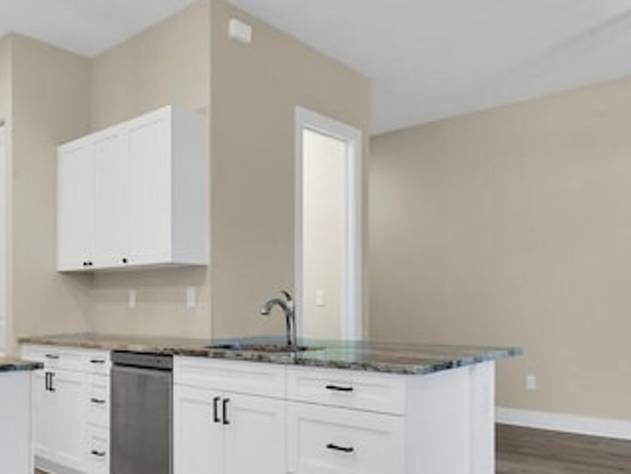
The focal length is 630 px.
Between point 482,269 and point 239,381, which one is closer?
point 239,381

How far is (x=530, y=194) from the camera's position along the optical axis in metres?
5.73

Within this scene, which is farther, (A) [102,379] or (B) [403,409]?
(A) [102,379]

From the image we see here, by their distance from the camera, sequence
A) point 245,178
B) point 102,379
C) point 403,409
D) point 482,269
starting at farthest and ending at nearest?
point 482,269
point 245,178
point 102,379
point 403,409

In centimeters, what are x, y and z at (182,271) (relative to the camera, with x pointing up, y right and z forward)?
(-23, -85, 386)

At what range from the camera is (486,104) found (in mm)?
5941

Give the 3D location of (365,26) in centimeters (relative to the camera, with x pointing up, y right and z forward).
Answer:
(134, 30, 433)

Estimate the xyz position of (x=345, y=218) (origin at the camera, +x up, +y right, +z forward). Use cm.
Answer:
(12, 21, 487)

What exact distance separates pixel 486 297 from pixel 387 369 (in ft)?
13.0

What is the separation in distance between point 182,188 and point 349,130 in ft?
5.72

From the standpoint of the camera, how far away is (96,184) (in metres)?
4.00

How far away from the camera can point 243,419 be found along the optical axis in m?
2.61

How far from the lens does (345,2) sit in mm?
4004

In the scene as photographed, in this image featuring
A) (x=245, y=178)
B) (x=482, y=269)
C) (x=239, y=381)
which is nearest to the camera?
(x=239, y=381)

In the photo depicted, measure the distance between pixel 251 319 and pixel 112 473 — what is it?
1266 mm

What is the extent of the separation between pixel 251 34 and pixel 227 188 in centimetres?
100

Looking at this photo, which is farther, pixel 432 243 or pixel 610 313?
pixel 432 243

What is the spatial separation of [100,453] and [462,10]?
3.43 metres

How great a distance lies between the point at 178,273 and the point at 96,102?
156cm

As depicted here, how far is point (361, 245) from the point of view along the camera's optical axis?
16.0 ft

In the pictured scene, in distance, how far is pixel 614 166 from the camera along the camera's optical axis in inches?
211

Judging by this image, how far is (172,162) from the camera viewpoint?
353 cm

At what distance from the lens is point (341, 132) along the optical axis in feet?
15.8
